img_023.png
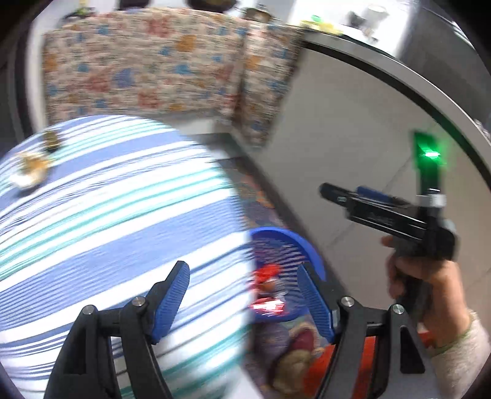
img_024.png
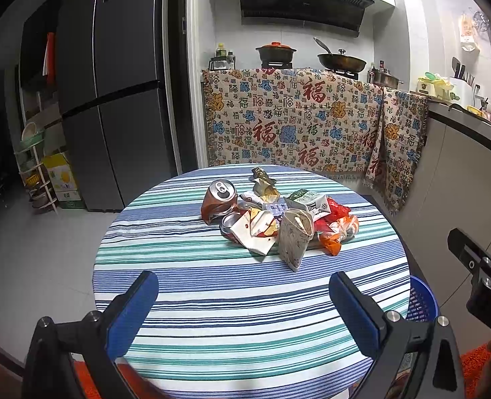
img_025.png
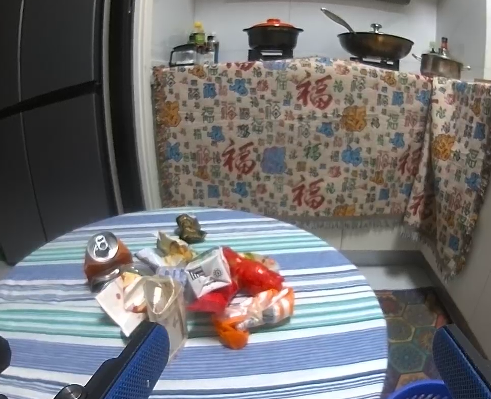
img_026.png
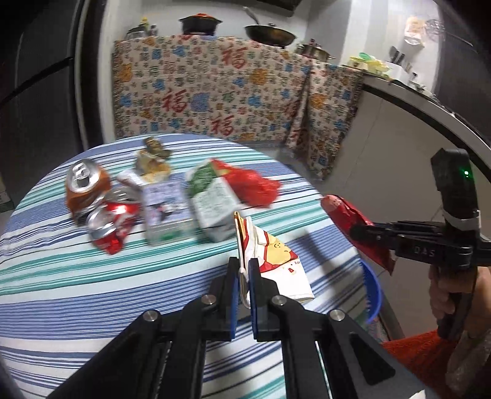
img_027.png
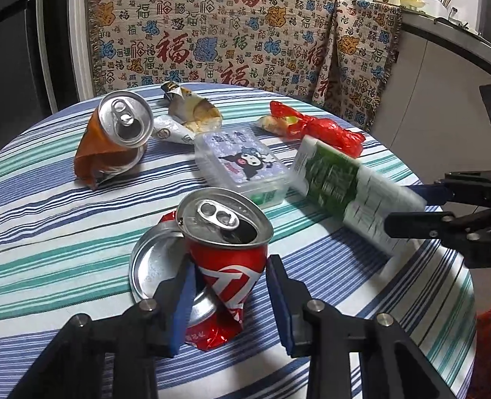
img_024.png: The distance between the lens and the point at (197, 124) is 928 millimeters.
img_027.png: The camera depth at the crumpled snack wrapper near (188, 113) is 232 millimeters.
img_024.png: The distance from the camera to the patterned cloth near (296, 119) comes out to 939 millimeters.
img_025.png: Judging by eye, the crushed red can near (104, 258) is 410 millimeters from the camera.
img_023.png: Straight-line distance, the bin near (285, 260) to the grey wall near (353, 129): 471 millimeters.
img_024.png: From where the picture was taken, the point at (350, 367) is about 163 millimeters away.
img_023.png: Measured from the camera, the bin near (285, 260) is 578 millimeters away.
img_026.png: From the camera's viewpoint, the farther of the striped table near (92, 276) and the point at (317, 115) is the point at (317, 115).
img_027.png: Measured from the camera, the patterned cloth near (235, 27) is 667 millimeters away.
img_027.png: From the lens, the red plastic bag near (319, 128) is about 251 millimeters away.
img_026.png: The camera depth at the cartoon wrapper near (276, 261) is 145 millimeters.
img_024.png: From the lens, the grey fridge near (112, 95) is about 827 millimeters away.
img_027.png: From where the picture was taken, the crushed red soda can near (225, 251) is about 106 millimeters away.
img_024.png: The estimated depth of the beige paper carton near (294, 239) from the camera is 292 millimeters.
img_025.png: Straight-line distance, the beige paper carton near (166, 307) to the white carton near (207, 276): 74 millimeters.
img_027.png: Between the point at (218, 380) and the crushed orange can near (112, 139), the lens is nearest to the point at (218, 380).
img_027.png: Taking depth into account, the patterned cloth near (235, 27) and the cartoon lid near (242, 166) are 753 millimeters apart.
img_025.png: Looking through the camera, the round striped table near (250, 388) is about 274 millimeters away.
